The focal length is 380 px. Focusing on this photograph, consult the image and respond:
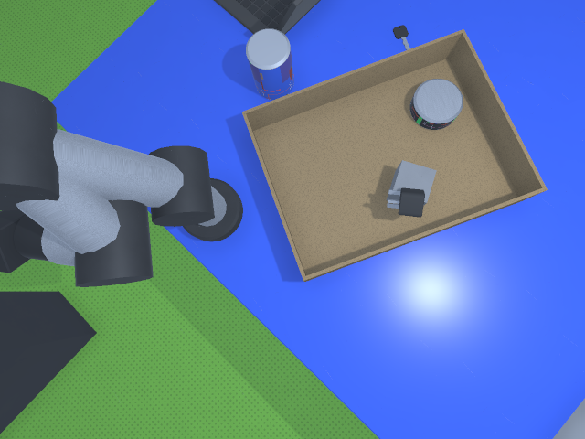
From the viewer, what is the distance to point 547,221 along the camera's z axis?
0.650 metres

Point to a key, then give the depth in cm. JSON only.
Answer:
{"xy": [401, 35], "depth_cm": 72.8}

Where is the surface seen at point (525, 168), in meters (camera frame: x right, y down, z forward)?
(0.372, -0.081, 0.611)

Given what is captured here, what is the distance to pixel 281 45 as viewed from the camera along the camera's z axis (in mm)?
622

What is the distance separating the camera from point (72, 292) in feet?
4.505

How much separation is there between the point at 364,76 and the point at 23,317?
1135mm

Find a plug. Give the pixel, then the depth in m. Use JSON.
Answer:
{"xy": [408, 201], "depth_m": 0.578}

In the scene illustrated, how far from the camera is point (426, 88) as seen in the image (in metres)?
0.668

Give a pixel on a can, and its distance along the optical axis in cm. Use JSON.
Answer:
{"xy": [271, 63], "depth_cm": 61.8}

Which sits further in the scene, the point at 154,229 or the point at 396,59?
the point at 154,229

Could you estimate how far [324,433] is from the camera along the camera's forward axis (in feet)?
4.043

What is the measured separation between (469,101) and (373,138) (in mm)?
188

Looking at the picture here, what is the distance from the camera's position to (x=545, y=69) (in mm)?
700

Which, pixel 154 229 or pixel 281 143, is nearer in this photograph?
pixel 281 143

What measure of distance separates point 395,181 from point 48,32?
65.87 inches

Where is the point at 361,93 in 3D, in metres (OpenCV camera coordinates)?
(0.129, -0.235, 0.712)

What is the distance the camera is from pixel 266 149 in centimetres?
70.5

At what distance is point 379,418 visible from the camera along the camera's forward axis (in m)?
0.613

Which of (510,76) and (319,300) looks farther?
(510,76)

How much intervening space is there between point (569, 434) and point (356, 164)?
529mm
